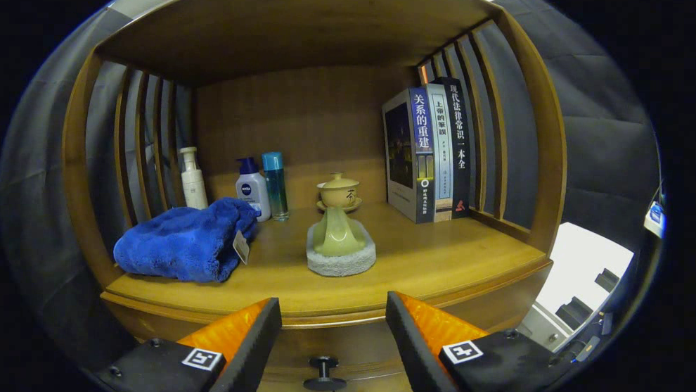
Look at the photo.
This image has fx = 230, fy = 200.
Measured in 3D, the distance from the blue towel at (187,240) to the lidded cup at (338,191) is 27 centimetres.
The range from the camera to the lidded cup at (338,191) is 40 centimetres.
Weighing the blue towel at (187,240) against the point at (317,38) for camera distance, the nearer is the blue towel at (187,240).
Measured from the camera, the point at (491,161) is 29 centimetres away.
Compared with the point at (411,347), the point at (261,70) is farther from the lens by 31 centimetres.
The point at (179,263) sits 17 centimetres from the camera.
